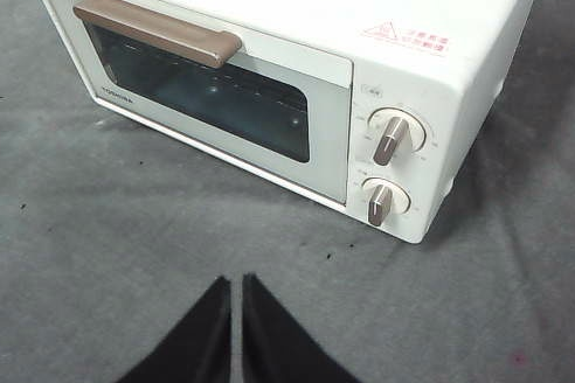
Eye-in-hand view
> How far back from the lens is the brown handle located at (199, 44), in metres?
0.355 m.
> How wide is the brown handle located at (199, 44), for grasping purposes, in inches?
0.9 in.
